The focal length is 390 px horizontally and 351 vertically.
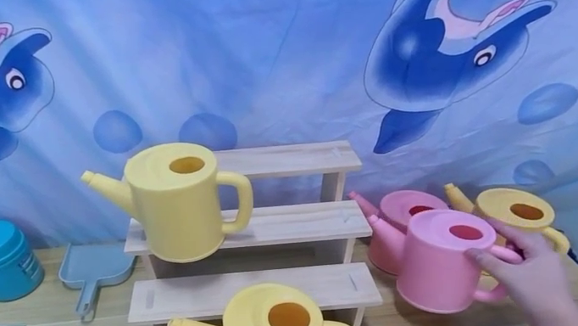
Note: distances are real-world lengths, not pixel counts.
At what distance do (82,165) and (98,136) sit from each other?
0.217 feet

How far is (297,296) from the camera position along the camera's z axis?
0.38 metres

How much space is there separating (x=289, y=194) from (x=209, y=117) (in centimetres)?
21.6

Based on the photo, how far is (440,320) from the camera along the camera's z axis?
558mm

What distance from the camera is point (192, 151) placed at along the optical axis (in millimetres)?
407

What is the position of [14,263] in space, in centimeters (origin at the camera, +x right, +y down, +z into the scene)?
(-41.8, 16.7, 53.3)

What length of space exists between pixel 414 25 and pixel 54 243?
2.234 ft

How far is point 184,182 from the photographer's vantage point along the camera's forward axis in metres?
0.38

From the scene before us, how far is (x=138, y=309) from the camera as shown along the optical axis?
424 millimetres

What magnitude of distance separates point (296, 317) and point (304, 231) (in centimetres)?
13.5

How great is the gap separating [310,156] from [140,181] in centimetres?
22.7

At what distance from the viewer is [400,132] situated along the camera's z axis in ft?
2.11

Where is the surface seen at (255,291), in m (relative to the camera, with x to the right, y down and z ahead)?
(-0.032, 0.141, 0.377)

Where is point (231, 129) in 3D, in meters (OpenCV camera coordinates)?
(-0.084, -0.054, 0.581)

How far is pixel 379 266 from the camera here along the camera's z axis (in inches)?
25.08

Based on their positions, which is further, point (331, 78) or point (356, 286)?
point (331, 78)

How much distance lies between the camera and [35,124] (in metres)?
0.51

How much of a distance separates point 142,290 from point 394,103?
447 millimetres

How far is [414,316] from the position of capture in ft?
1.83
